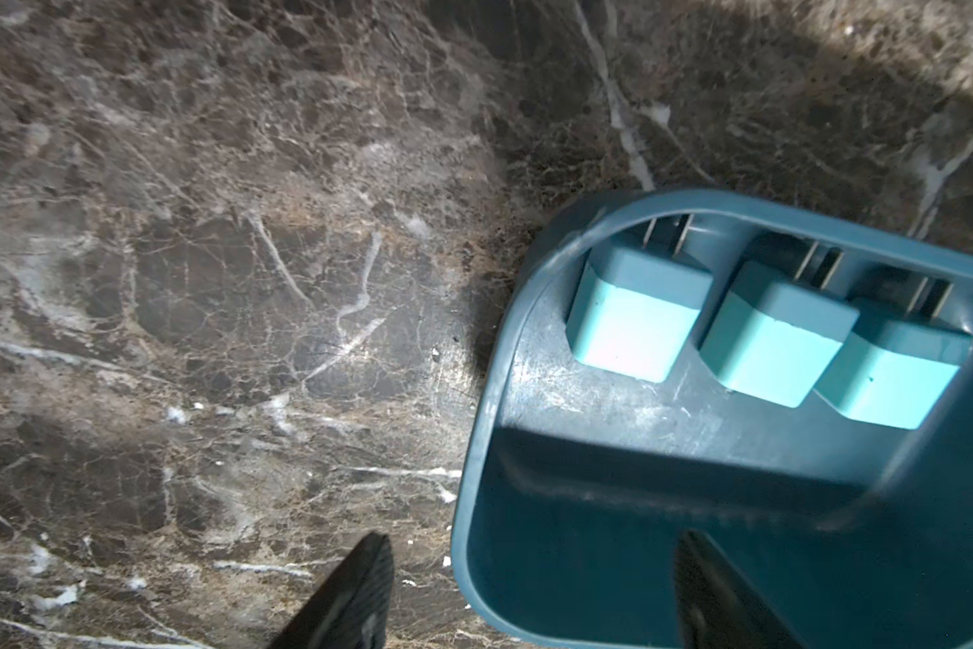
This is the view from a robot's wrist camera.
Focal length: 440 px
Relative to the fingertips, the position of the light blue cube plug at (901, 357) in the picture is higher.
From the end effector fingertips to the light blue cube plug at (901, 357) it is 163 millimeters.
